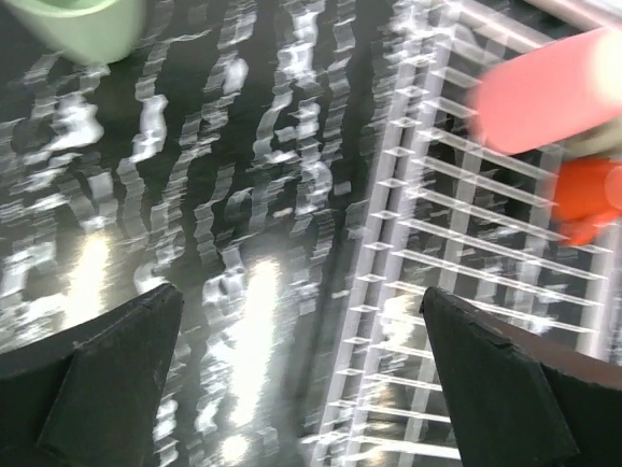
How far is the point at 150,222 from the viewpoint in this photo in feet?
1.099

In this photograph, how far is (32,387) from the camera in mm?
67

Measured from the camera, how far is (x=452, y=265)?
41.4 centimetres

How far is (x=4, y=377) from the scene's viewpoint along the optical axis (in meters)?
0.065

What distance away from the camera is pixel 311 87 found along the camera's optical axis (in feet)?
1.225

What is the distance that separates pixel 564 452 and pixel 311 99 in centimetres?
34.3

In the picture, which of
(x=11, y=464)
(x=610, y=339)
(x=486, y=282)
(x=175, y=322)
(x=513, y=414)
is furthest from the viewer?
(x=610, y=339)

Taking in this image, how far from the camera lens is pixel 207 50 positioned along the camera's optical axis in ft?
1.141

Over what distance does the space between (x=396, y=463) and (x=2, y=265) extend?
0.379m

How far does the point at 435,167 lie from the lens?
1.342 ft

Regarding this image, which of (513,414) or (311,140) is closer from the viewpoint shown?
(513,414)

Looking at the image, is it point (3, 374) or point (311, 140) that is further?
point (311, 140)

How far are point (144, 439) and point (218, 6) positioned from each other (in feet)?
1.125

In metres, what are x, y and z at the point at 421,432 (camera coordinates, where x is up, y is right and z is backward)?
(-0.194, 0.108, -0.405)

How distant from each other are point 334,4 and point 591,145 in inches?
10.08

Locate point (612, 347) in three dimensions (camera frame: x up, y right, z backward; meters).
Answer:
(-0.130, 0.346, -0.475)

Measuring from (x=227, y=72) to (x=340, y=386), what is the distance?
293 millimetres

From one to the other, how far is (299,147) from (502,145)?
0.569 ft

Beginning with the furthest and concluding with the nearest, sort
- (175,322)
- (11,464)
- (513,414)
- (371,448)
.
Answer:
(371,448), (175,322), (513,414), (11,464)

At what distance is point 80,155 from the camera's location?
320 mm

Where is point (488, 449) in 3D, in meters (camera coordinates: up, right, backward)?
(-0.052, 0.042, -0.099)

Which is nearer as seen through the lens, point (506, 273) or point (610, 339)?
point (506, 273)

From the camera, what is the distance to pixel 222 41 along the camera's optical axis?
35.1 centimetres
